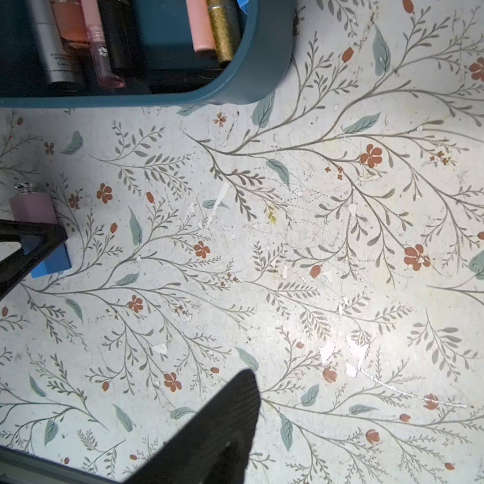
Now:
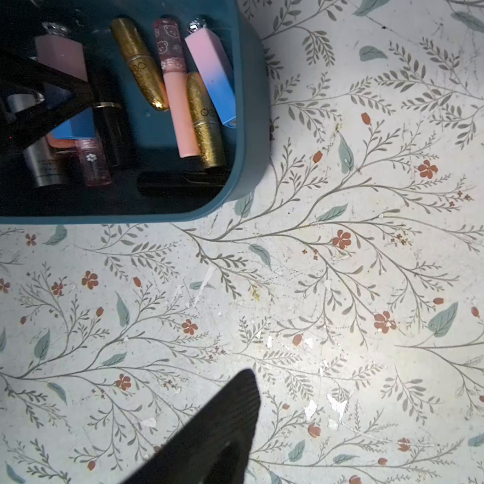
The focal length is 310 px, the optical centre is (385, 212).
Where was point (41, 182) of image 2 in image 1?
[53, 78]
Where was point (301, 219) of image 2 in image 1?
[326, 130]
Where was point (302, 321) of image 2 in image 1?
[321, 250]
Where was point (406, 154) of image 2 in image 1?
[455, 50]
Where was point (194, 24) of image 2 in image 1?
out of view
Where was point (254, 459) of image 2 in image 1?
[265, 399]
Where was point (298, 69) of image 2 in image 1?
out of view
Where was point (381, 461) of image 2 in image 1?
[404, 417]
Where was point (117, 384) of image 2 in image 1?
[130, 306]
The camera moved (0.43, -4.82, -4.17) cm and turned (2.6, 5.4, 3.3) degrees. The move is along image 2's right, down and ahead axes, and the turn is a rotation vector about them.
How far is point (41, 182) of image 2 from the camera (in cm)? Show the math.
Same point in image 1: (53, 78)
Lens distortion: small, but non-square pixels can throw off triangulation
Depth by eye ≈ 25.4 cm
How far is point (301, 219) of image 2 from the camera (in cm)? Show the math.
Same point in image 1: (326, 130)
Lens distortion: small, but non-square pixels can throw off triangulation
Depth by eye ≈ 26.8 cm
